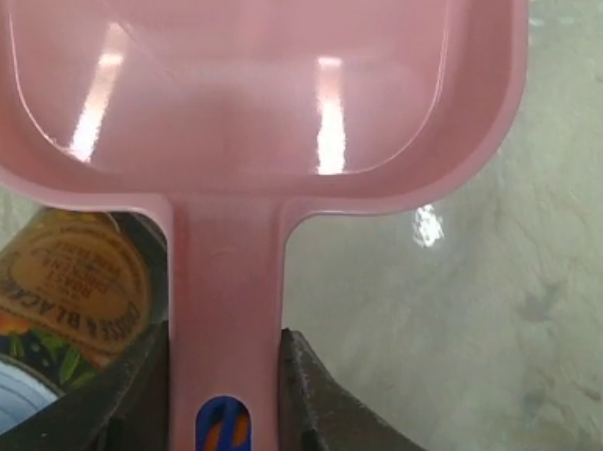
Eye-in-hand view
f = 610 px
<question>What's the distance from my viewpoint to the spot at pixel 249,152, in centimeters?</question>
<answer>15.4</answer>
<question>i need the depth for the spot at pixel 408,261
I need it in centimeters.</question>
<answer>26.8</answer>
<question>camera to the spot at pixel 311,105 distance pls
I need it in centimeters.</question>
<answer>15.5</answer>
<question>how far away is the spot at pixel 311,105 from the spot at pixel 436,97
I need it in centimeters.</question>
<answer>3.2</answer>
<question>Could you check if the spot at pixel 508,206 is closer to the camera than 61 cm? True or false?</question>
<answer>true</answer>
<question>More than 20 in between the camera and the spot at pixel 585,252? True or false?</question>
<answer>false</answer>
